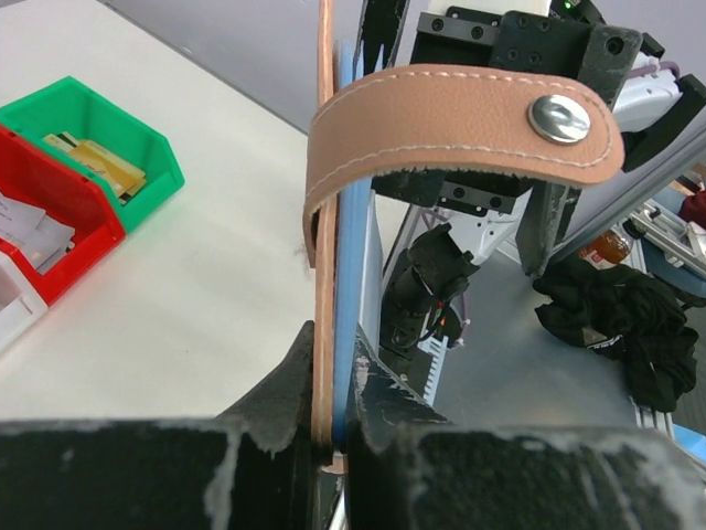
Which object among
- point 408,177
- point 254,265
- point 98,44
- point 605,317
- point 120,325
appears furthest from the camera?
point 605,317

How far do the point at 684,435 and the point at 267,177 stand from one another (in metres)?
2.118

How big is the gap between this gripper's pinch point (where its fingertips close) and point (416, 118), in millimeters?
86

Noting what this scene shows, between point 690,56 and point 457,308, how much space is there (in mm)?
484

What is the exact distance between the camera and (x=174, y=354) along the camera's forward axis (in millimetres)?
517

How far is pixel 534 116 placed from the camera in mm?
73

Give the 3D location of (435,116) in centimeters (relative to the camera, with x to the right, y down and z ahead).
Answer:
(1.3, -2.3, 7.5)

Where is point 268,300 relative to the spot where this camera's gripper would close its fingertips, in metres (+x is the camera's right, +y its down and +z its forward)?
(-0.103, 0.027, 0.466)

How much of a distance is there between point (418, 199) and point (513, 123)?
0.191m

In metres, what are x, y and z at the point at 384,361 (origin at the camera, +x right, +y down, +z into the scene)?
(0.041, 0.129, 0.641)

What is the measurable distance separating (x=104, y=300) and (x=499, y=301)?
2.025ft

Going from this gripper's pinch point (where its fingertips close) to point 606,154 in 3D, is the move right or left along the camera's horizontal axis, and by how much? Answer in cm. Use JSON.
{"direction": "right", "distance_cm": 4.4}

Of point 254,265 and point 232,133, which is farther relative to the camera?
point 232,133

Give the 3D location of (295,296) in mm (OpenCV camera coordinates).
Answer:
(-78, 42, 639)

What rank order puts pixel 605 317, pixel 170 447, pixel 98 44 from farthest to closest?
pixel 605 317
pixel 98 44
pixel 170 447

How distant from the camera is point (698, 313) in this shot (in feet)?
10.670

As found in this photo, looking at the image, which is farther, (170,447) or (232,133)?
(232,133)

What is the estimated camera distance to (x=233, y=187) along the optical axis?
702 millimetres

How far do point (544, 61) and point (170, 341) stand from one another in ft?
1.489

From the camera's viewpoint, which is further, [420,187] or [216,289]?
[216,289]

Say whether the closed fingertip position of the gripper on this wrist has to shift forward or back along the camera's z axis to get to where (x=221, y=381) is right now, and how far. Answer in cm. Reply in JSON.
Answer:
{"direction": "forward", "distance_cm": 37.5}

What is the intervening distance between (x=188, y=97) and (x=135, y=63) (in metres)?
0.101

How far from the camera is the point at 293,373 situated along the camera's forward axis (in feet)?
0.321

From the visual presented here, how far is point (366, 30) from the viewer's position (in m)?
0.228

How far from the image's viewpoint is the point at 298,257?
683mm

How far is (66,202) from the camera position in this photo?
0.521 m

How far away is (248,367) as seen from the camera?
0.550m
